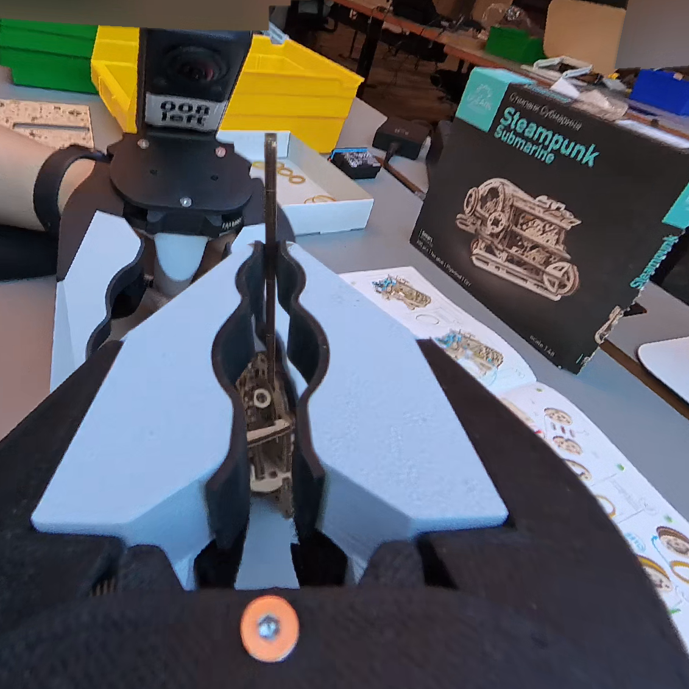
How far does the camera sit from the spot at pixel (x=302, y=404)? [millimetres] Depth: 83 millimetres.
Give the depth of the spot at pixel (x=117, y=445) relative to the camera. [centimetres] It's roughly 7.3 centimetres from the lens.
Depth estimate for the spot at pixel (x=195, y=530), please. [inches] Approximately 2.8 inches.
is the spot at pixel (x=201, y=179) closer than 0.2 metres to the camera Nope
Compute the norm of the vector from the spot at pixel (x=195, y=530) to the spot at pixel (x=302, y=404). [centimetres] Estimated: 2.5 centimetres.
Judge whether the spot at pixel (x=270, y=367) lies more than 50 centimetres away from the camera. Nope
